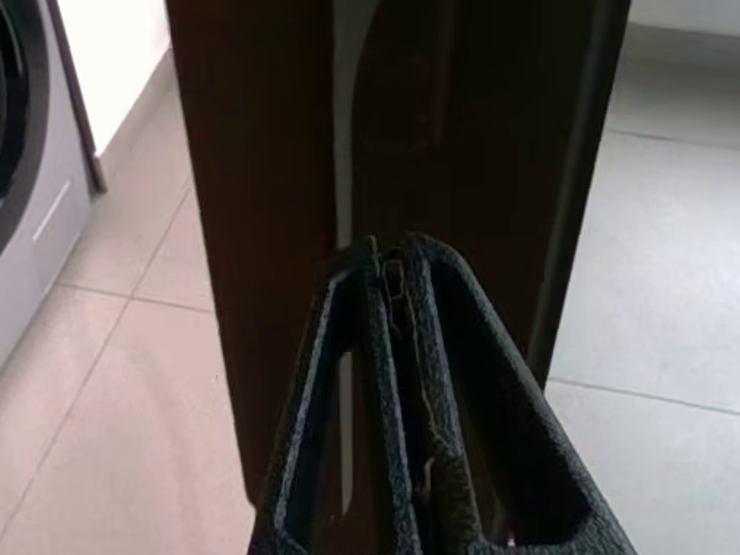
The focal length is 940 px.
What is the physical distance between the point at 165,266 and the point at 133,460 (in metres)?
0.368

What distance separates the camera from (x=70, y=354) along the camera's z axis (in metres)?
1.403

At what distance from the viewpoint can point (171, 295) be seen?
1481mm

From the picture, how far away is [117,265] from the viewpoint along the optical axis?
1.526 metres

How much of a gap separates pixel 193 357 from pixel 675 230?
810mm

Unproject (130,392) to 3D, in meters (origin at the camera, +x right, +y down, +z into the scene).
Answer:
(-0.357, 0.170, 1.357)

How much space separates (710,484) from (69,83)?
1104mm

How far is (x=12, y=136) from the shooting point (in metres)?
1.226

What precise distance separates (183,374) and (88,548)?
294 mm

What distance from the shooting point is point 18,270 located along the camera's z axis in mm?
1333

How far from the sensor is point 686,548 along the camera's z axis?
119.3cm

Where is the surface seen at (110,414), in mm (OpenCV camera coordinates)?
(-380, 199, 1329)

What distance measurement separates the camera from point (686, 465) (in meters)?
1.275

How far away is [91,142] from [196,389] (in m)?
0.493

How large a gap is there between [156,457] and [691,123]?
3.694 ft

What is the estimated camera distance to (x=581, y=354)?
1.402 metres

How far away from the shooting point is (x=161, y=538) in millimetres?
1200

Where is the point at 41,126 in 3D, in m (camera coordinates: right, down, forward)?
(-0.460, -0.209, 1.277)
